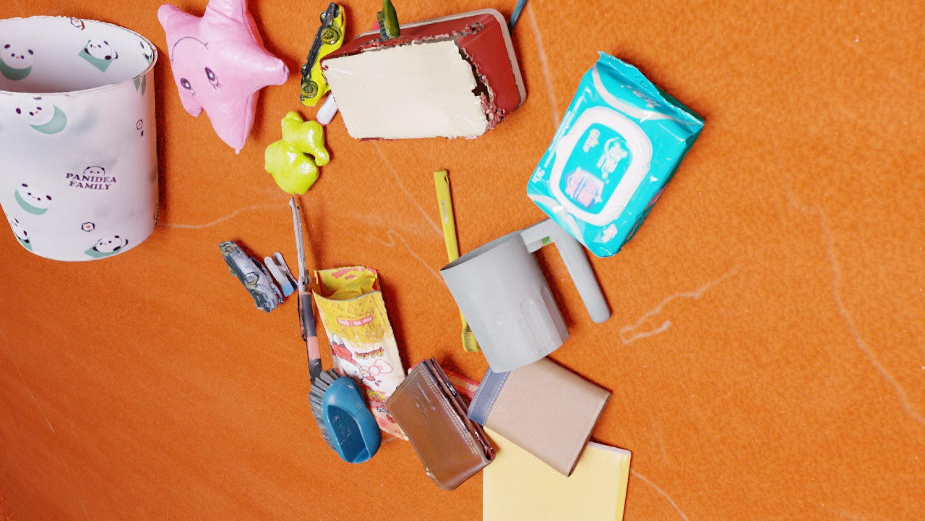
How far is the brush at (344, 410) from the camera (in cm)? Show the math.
Edge pixels: (322, 371), (365, 461)
Real span parallel to the image plane ≈ 11.4 cm
Apparent span = √((365 - 322)² + (461 - 371)²) = 100 px
Focal length ≈ 660 px
Depth = focal length · real span / apparent span = 660 · 11.4 / 100 = 75.2 cm
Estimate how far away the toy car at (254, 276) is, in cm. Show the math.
Edge pixels: (226, 241), (275, 308)
Real span parallel to the image plane ≈ 10.8 cm
Apparent span = √((275 - 226)² + (308 - 241)²) = 83 px
Depth = focal length · real span / apparent span = 660 · 10.8 / 83 = 85.9 cm
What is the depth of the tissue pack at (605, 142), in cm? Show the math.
Edge pixels: (656, 85), (564, 229)
Real span parallel to the image plane ≈ 12.9 cm
Apparent span = √((656 - 564)² + (229 - 85)²) = 171 px
Depth = focal length · real span / apparent span = 660 · 12.9 / 171 = 49.8 cm
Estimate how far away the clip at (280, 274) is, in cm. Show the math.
Edge pixels: (269, 256), (291, 294)
Real span parallel to the image plane ≈ 5.6 cm
Apparent span = √((291 - 269)² + (294 - 256)²) = 44 px
Depth = focal length · real span / apparent span = 660 · 5.6 / 44 = 84.0 cm
